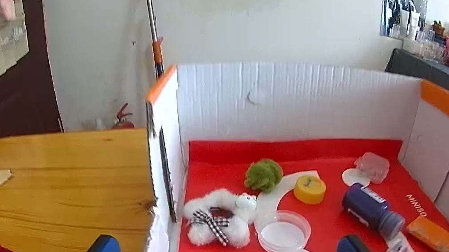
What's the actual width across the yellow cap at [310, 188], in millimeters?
26 millimeters.
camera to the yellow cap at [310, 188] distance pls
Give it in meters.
0.227 meters.
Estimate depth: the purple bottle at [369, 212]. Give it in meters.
0.193 meters.
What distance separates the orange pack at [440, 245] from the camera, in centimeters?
16.5 centimeters.
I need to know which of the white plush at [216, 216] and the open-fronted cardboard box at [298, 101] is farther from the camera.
The open-fronted cardboard box.
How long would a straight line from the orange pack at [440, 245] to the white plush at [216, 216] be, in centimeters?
18.8 centimeters.
